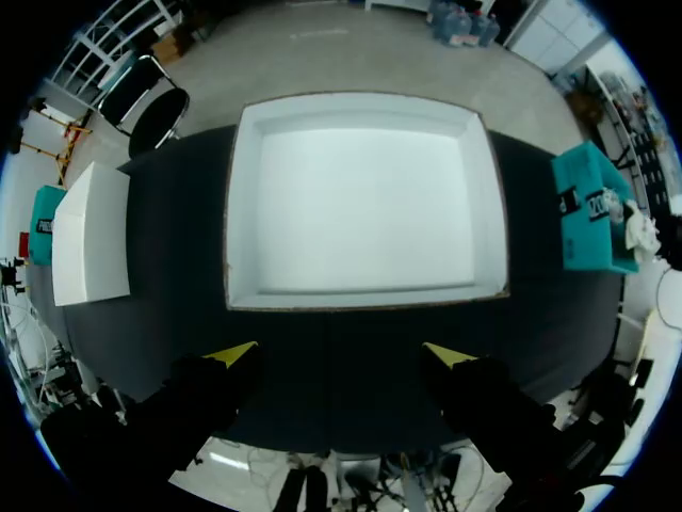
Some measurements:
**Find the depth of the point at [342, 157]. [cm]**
34.7 cm.

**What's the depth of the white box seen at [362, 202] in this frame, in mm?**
347 mm.

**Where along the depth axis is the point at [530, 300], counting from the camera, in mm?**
348 mm.

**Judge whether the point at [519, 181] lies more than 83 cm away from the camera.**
No.

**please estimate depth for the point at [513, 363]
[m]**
0.347 m.

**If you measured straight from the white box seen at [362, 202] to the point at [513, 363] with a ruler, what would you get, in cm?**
46.0 cm.

